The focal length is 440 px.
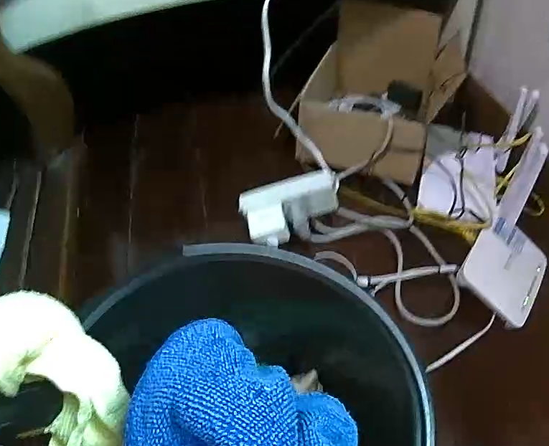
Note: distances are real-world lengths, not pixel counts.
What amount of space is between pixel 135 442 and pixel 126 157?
755 millimetres

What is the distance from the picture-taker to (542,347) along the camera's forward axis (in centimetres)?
49.4

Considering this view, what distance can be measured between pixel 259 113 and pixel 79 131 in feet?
1.13

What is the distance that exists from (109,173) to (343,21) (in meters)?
0.53

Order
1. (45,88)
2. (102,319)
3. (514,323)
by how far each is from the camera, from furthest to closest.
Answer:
(45,88), (514,323), (102,319)

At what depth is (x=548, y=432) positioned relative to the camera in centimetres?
41.6

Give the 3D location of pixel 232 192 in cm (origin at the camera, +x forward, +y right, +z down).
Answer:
(70.6, -6.5, -5.0)

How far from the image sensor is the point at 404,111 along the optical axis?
2.586ft

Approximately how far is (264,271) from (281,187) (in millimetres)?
328

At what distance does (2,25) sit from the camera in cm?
56.8

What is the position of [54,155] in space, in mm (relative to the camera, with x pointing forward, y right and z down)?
(655, -351, -129)

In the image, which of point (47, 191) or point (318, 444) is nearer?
point (318, 444)

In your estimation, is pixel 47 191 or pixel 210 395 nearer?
pixel 210 395

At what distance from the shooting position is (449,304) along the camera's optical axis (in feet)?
1.79

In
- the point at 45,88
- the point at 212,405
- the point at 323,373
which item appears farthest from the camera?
the point at 45,88

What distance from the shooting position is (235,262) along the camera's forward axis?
0.983 feet

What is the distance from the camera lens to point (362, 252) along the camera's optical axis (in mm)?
606

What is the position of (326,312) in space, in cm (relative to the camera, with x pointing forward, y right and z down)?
(30.2, 3.6, 6.2)

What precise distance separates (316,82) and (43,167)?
1.593 feet

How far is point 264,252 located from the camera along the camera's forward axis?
0.30 meters

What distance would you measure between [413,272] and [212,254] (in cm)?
36.2

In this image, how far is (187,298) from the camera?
0.32 metres

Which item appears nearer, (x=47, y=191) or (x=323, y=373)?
(x=323, y=373)
